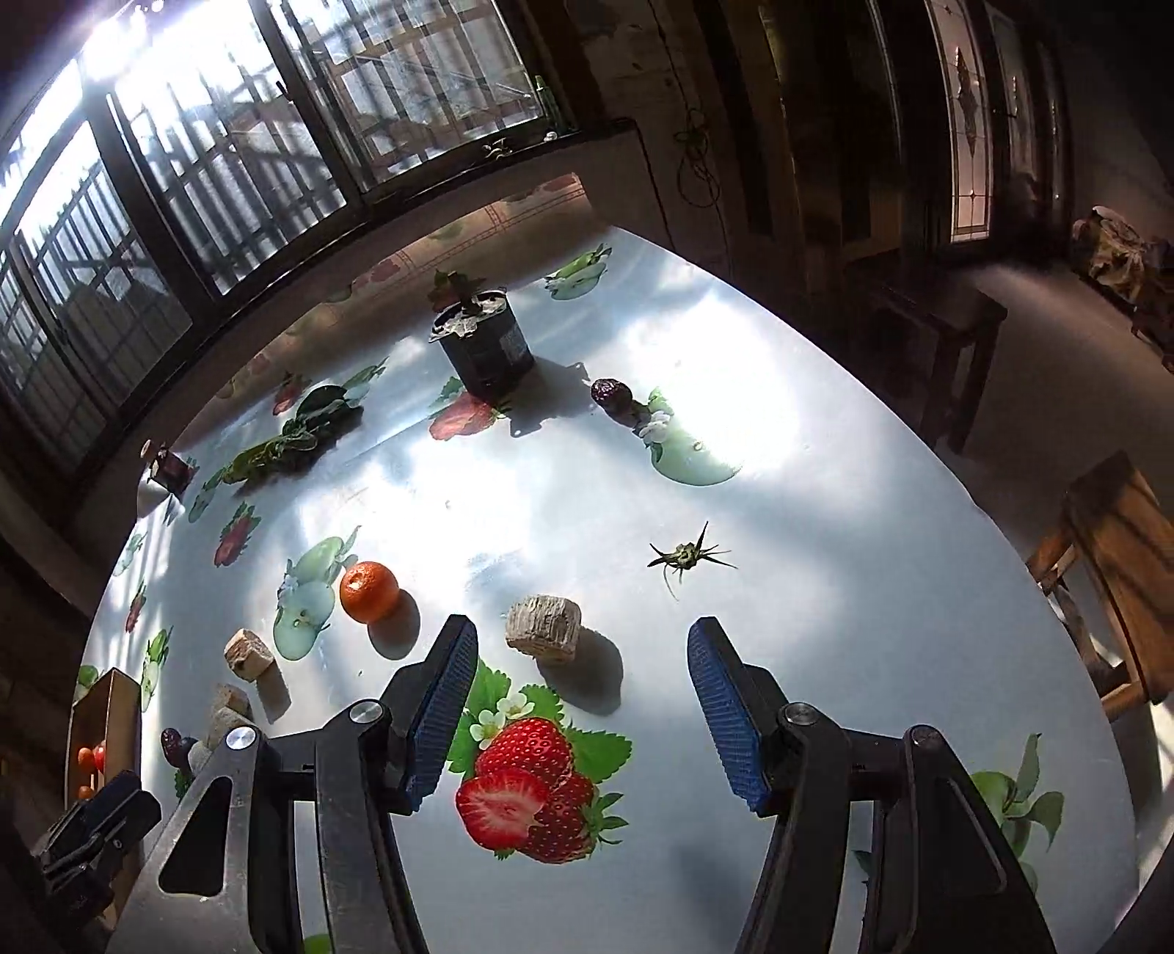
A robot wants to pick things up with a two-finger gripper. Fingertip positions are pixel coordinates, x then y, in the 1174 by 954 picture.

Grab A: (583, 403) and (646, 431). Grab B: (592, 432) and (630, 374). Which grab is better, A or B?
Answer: B

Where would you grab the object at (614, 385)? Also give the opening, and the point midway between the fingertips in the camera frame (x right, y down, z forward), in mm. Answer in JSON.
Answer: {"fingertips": [[583, 390], [645, 414]], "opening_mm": 52, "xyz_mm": [20, -63, 264]}

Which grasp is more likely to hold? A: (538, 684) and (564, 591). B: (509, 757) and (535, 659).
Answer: A

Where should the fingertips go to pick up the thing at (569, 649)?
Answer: [[546, 686], [558, 593]]

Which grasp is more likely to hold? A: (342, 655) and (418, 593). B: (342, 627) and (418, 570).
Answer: B

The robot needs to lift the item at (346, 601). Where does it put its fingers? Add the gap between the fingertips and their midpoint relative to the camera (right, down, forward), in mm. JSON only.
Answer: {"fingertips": [[351, 641], [407, 561]], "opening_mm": 55, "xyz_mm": [-107, 50, 220]}

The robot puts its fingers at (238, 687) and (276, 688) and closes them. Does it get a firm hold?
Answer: No

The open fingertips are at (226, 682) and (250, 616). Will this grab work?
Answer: No

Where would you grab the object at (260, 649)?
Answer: [[243, 696], [272, 625]]

